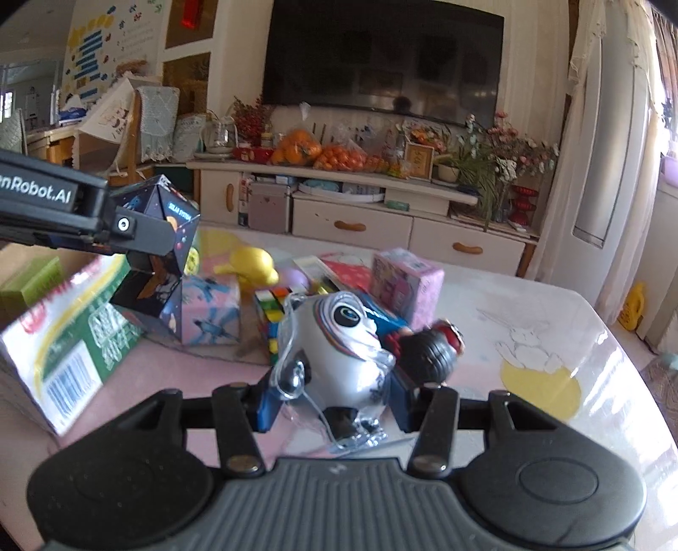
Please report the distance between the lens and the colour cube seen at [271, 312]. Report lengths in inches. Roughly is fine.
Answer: Around 10 in.
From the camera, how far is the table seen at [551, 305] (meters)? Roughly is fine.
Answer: Around 0.42 m.
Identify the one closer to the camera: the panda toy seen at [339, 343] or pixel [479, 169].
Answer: The panda toy seen at [339, 343].
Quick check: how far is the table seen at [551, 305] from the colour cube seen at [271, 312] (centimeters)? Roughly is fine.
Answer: Around 42 cm.
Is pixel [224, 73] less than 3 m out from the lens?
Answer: Yes.
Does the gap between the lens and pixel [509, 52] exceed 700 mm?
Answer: Yes.
